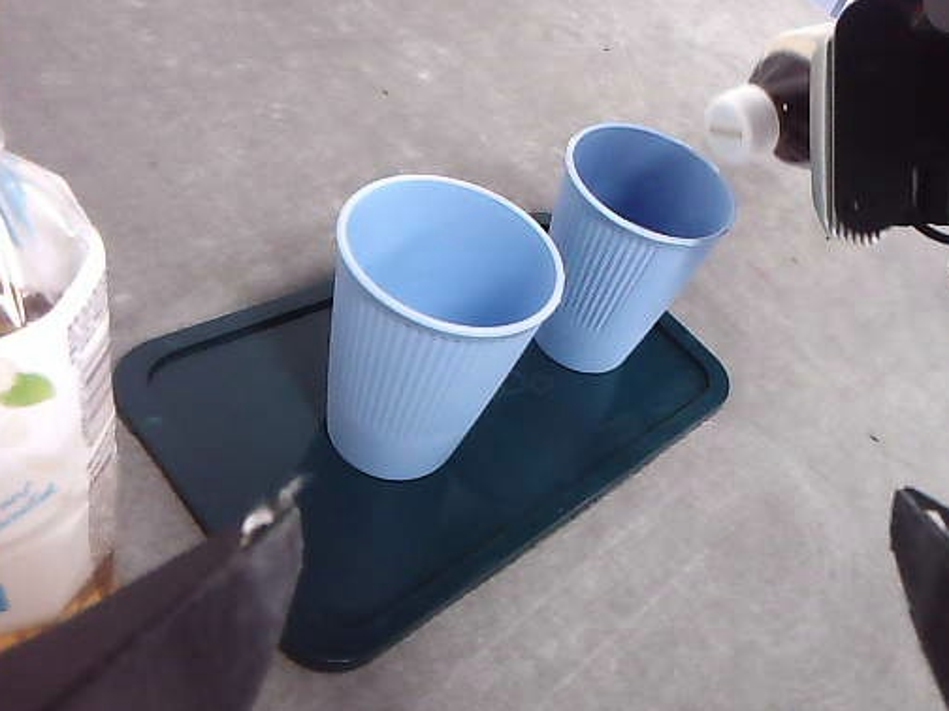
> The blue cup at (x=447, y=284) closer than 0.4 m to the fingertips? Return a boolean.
True
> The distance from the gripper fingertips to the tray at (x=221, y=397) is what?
~0.293 m.
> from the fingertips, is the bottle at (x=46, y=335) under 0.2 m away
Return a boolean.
True
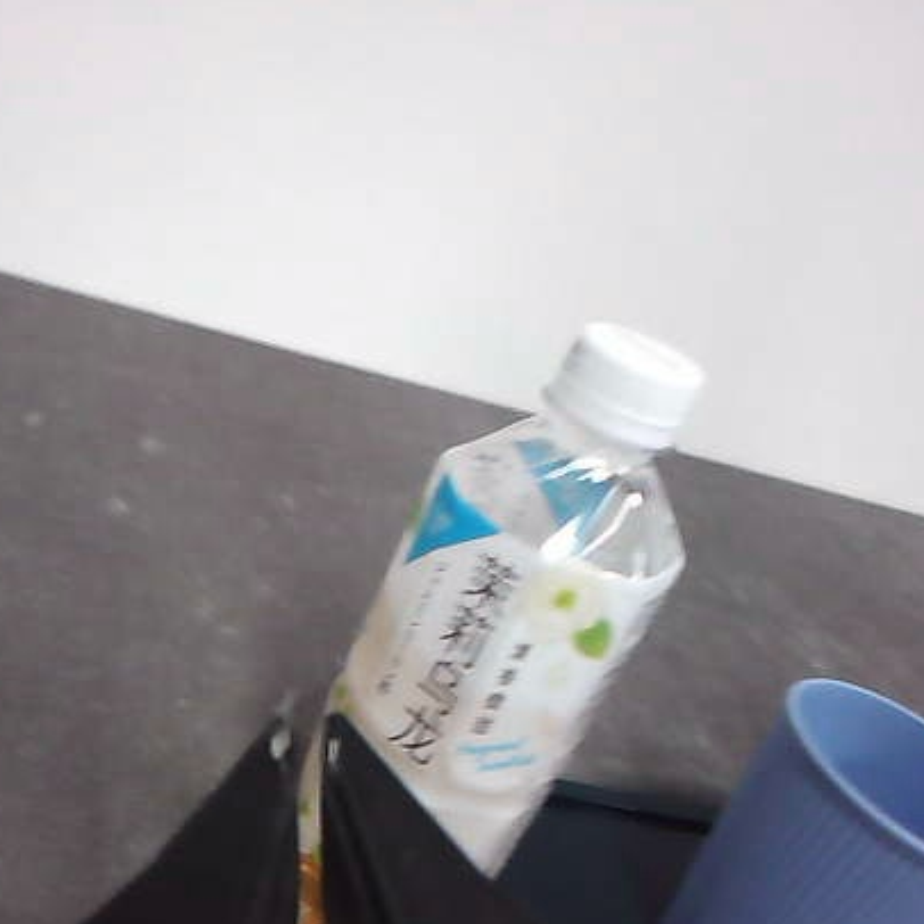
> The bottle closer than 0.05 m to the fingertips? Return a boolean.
False
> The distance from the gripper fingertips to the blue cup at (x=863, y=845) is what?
~0.253 m.
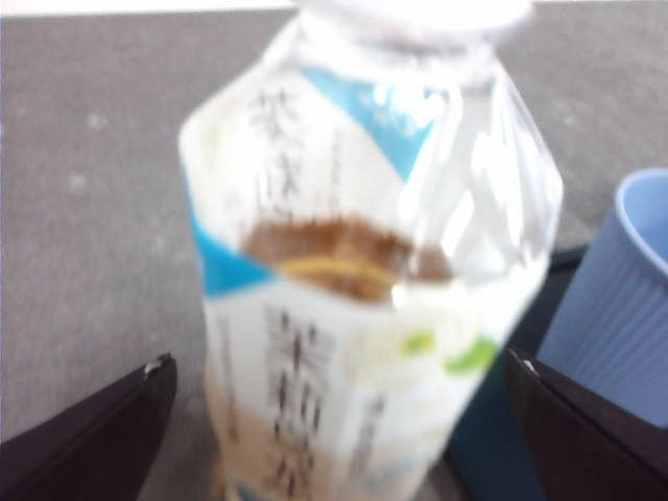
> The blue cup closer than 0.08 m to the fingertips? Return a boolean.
False
